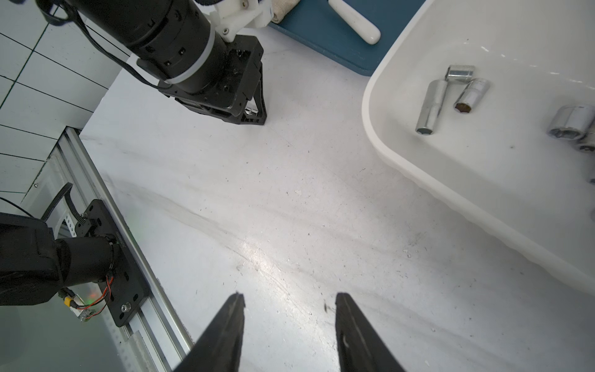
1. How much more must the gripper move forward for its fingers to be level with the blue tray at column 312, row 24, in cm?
28.2 cm.
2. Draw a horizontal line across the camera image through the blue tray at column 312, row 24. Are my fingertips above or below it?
The fingertips appear below the blue tray at column 312, row 24 in the camera image.
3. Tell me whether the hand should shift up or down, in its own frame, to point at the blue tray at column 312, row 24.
The gripper should go up.
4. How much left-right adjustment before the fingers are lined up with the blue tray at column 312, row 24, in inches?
Probably 1.1 in to the right.
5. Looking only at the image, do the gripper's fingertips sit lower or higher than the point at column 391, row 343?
The gripper's fingertips are higher in the image.
